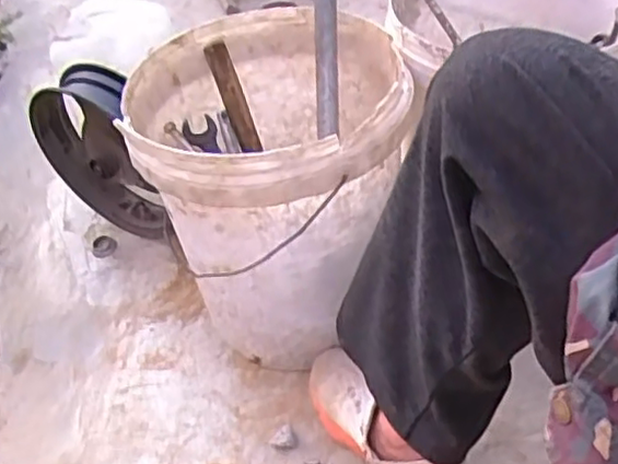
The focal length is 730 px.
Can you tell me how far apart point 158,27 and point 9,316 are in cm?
50.1

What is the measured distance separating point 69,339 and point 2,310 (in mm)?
177

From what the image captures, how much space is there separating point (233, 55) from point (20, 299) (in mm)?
526

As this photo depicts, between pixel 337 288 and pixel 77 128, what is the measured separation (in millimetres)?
511

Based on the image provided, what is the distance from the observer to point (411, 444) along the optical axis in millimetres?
698

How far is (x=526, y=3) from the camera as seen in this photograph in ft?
3.343

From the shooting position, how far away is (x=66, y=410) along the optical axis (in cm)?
95.4

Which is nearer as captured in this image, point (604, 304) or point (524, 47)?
point (604, 304)

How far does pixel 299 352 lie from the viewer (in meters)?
0.913

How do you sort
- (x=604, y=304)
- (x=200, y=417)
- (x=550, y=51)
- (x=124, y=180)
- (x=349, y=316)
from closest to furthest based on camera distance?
1. (x=604, y=304)
2. (x=550, y=51)
3. (x=349, y=316)
4. (x=200, y=417)
5. (x=124, y=180)

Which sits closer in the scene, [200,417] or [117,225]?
[200,417]

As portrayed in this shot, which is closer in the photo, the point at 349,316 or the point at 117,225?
the point at 349,316

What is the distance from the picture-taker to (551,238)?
1.514ft

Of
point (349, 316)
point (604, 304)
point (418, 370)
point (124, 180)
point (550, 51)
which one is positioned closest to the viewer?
point (604, 304)

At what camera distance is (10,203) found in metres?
1.298

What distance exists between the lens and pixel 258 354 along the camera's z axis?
0.923 metres

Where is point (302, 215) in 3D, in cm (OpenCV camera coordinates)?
(-0.7, -1.7, 74.8)

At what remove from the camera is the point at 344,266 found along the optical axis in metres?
0.828

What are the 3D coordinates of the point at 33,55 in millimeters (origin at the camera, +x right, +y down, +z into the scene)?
(-590, -378, 1588)

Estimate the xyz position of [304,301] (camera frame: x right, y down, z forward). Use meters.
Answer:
(-0.005, 0.079, 0.833)

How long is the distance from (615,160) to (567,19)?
0.641m

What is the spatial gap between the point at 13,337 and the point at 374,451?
63.0 centimetres

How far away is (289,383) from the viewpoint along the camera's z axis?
36.42 inches
